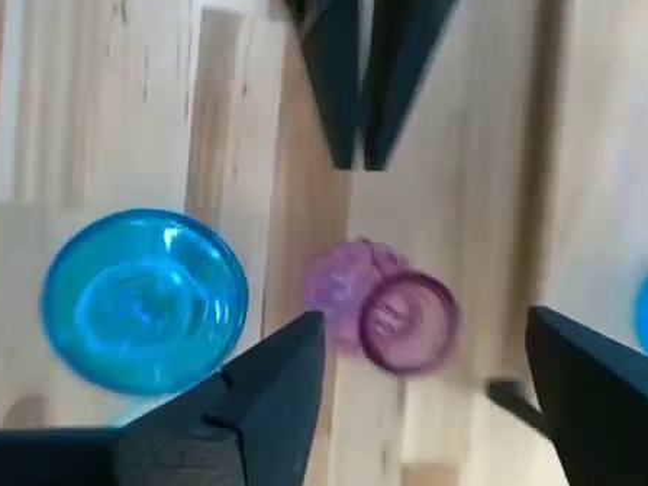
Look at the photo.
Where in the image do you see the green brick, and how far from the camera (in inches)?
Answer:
not in this picture
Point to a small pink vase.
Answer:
column 392, row 314
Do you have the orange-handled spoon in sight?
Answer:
no
